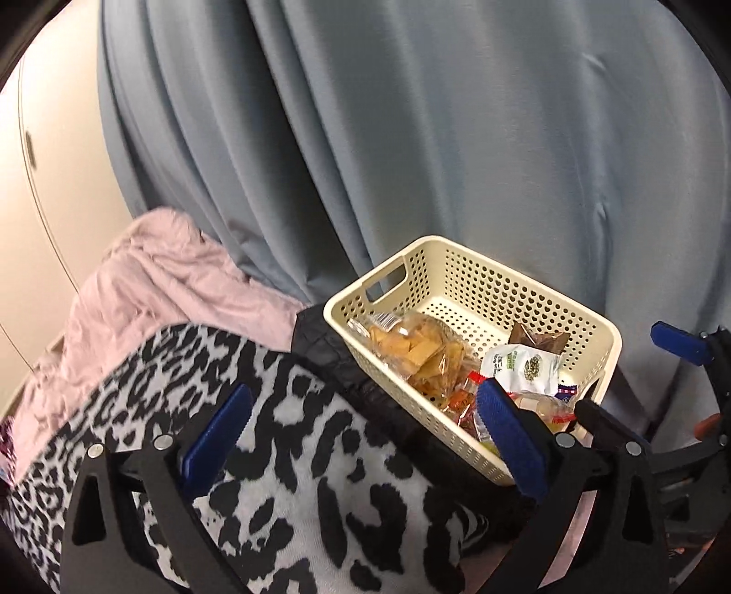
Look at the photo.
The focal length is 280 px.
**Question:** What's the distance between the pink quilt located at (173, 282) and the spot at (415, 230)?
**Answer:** ~63.2 cm

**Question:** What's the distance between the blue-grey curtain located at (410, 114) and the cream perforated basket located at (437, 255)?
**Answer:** ~18.5 cm

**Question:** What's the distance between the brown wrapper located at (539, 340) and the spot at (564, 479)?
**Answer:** ~28.0 cm

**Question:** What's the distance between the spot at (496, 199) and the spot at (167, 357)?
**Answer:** ~38.6 cm

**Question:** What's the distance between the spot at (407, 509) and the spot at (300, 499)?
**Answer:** ~6.5 cm

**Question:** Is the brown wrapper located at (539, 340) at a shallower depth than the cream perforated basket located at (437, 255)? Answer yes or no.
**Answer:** yes

